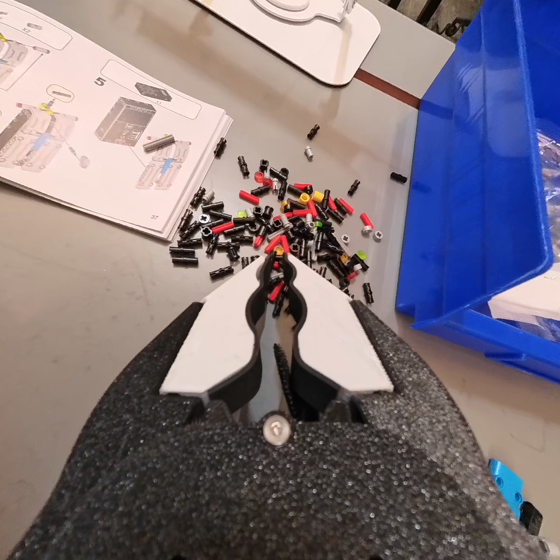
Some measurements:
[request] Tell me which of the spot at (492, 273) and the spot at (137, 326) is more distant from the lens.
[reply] the spot at (137, 326)
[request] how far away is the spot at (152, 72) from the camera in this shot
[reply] 19.8 cm
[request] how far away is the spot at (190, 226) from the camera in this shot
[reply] 16.2 cm
